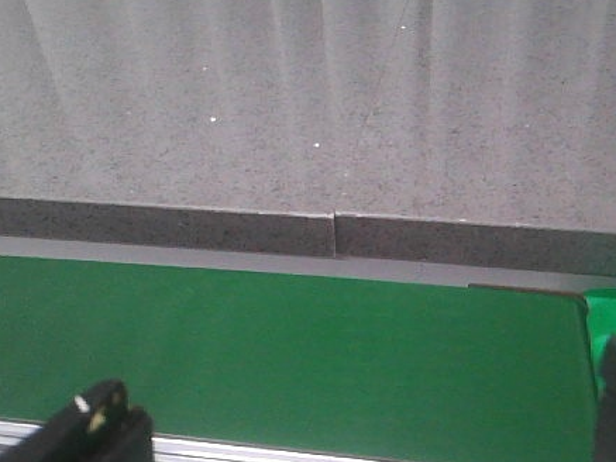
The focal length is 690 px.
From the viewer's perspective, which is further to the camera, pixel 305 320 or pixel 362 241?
pixel 362 241

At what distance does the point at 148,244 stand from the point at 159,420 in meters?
0.197

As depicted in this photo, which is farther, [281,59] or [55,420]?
[281,59]

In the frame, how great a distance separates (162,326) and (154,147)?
21.7 cm

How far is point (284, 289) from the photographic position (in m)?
0.489

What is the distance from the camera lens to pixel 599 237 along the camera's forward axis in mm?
485

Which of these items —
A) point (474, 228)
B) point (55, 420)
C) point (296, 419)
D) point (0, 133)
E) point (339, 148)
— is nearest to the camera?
point (55, 420)

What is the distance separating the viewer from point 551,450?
36.7 cm

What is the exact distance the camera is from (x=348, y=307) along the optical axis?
1.541 ft

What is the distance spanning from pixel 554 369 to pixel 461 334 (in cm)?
6.1

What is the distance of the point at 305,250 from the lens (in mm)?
541

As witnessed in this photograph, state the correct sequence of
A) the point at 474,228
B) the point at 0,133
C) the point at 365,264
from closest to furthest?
the point at 474,228, the point at 365,264, the point at 0,133

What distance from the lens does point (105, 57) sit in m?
0.825

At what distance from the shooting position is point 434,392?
0.406m

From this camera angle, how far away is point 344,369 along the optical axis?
1.393 feet

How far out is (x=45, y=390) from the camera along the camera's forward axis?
0.428 m

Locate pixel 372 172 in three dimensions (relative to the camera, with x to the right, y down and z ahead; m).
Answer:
(0.054, -0.048, 0.571)

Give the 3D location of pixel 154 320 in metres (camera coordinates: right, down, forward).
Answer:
(-0.102, 0.060, 0.472)

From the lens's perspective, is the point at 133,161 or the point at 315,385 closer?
the point at 315,385

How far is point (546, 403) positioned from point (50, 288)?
0.344 m

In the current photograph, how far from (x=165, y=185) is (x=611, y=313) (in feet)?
1.193

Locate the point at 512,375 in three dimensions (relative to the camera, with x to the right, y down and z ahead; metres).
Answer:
(0.123, 0.087, 0.412)

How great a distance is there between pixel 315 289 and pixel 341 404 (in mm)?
104
